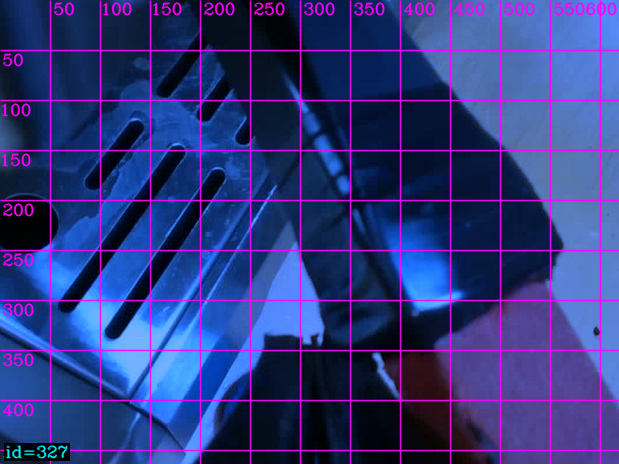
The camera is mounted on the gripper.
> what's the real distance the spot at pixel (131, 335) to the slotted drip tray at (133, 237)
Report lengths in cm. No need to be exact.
Approx. 3 cm
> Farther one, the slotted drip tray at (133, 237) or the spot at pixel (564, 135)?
The spot at pixel (564, 135)
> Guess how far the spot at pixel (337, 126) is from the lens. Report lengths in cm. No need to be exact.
Approx. 8 cm
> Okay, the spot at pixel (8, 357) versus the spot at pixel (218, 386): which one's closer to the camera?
The spot at pixel (8, 357)
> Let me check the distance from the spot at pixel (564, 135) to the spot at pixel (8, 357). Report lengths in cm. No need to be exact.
Approx. 28 cm
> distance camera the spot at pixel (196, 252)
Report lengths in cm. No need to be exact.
Approx. 22 cm
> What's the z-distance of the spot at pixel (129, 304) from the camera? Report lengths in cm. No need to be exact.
Approx. 21 cm
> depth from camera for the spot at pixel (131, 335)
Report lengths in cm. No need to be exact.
Approx. 21 cm
